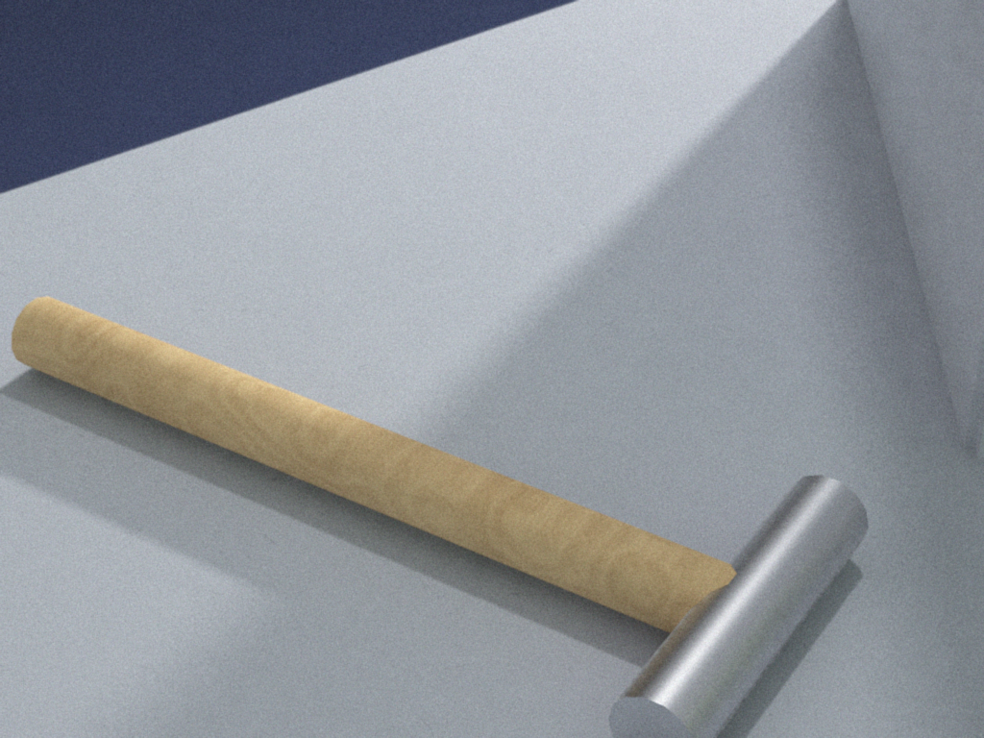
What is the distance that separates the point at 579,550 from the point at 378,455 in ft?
0.24

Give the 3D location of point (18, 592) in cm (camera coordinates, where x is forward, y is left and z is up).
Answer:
(59.2, 14.2, -6.7)

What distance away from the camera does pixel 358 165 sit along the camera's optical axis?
31.47 inches

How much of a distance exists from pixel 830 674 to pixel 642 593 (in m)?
0.06

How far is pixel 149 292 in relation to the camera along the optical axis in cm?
72.4

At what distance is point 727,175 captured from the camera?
0.79 m

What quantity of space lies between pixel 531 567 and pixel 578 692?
44 millimetres

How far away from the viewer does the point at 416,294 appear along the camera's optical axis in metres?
0.72

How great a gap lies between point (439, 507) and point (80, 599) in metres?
0.11

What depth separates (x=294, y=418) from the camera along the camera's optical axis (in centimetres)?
62.0

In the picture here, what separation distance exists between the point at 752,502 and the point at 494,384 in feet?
0.34

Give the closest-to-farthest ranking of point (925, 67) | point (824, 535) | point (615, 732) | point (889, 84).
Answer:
point (615, 732) < point (824, 535) < point (925, 67) < point (889, 84)

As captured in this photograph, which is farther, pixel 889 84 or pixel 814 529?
pixel 889 84

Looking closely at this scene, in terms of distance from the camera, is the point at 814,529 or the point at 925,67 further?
the point at 925,67

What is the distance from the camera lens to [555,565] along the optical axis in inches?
22.69

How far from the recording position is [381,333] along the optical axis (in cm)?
70.1

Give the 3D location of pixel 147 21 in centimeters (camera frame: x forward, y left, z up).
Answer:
(300.8, 52.5, 52.9)

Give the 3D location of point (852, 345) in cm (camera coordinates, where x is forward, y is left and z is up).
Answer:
(69.4, -12.7, 0.8)

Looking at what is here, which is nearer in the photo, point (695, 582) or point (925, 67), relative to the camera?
point (695, 582)

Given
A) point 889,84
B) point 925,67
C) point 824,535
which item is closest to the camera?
point 824,535

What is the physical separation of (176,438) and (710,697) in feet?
0.71

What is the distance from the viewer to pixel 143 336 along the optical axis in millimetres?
658

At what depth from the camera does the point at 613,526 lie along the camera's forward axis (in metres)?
0.57
